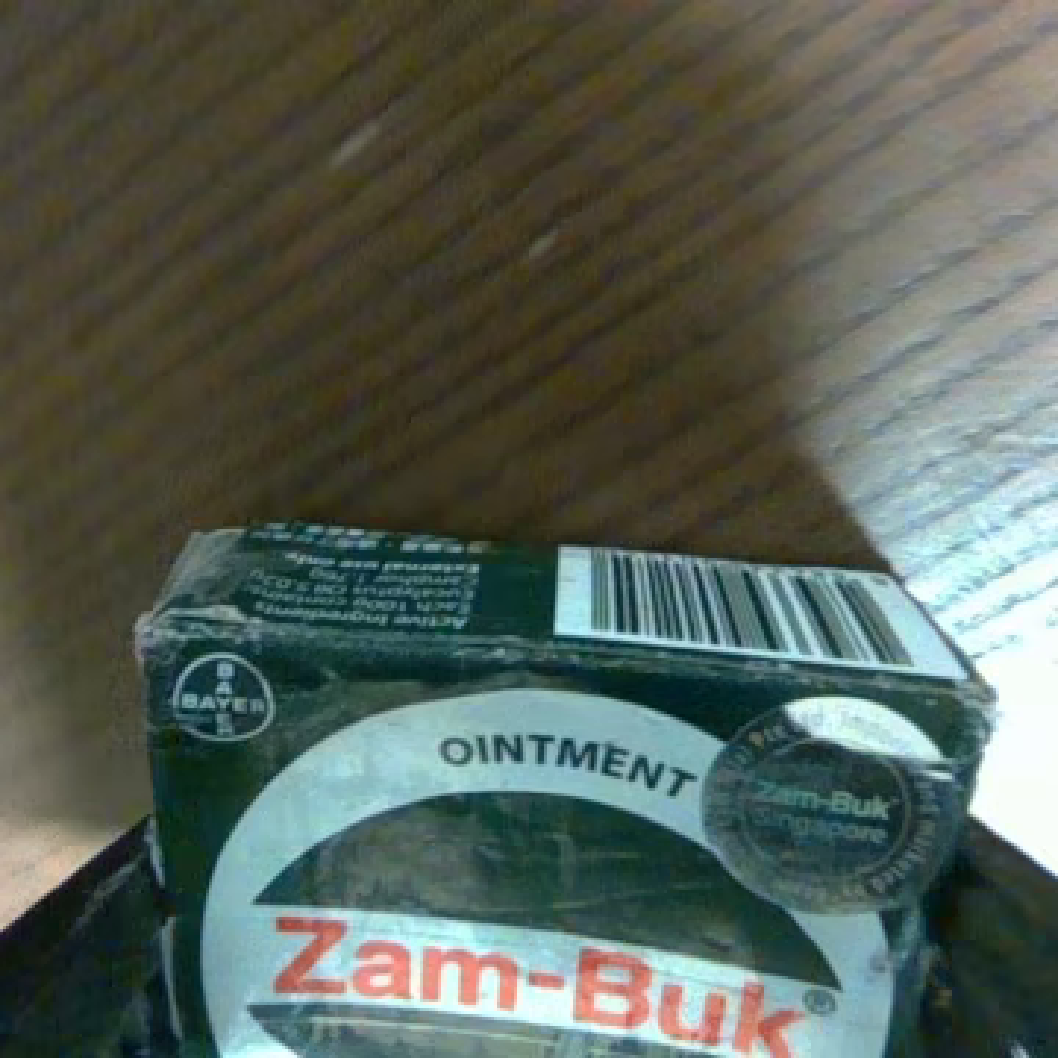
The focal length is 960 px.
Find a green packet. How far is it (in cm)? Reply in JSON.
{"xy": [565, 777], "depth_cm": 6.9}
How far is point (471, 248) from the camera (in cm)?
8.2
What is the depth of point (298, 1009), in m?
0.077
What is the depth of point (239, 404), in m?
0.089
